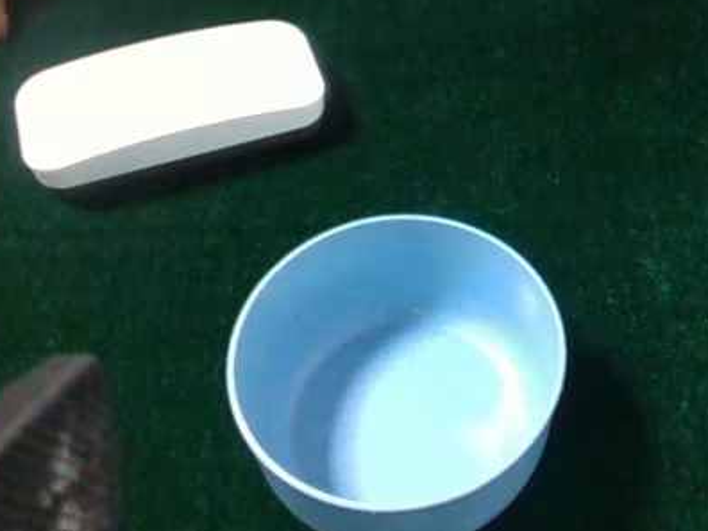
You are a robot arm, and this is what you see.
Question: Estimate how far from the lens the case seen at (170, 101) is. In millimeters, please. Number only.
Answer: 482

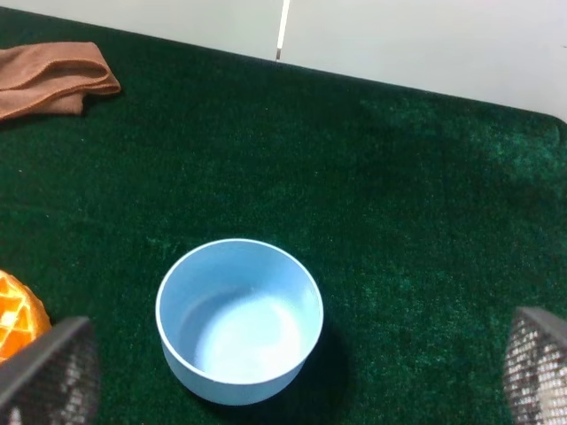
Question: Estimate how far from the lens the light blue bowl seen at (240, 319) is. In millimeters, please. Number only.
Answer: 422

